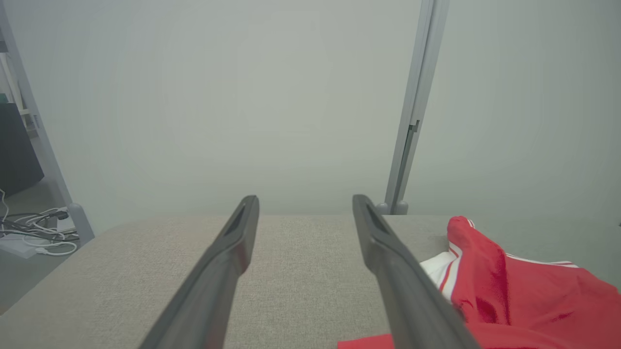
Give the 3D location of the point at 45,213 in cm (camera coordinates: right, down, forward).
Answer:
(-122.1, 12.9, 102.9)

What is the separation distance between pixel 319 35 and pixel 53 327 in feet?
2.209

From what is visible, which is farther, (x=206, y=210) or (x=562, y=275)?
(x=206, y=210)

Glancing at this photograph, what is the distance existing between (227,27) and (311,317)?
2.016 feet

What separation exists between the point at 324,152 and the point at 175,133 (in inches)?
15.99

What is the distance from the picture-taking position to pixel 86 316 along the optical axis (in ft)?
0.797

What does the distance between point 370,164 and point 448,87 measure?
293 millimetres

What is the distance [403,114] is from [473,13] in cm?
28.6

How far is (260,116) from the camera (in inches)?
24.84

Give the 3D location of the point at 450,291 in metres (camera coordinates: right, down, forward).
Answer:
(0.145, 0.110, 0.241)

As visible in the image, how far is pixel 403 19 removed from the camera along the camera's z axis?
55.9 centimetres

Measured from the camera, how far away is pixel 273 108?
2.054ft

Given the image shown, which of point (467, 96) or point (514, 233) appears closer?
point (514, 233)

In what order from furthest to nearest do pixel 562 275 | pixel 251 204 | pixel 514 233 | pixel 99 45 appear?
pixel 99 45 > pixel 514 233 > pixel 562 275 > pixel 251 204

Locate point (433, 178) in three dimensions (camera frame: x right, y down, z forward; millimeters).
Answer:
(392, -22, 756)

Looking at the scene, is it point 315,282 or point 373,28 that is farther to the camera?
point 373,28

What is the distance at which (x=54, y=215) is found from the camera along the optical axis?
101.4cm

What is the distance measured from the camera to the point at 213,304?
0.202 ft

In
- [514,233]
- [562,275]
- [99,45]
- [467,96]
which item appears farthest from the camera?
[467,96]

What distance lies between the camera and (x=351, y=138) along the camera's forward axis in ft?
2.209

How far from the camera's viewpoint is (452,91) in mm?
644

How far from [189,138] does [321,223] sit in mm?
451

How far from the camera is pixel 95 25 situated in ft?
1.675
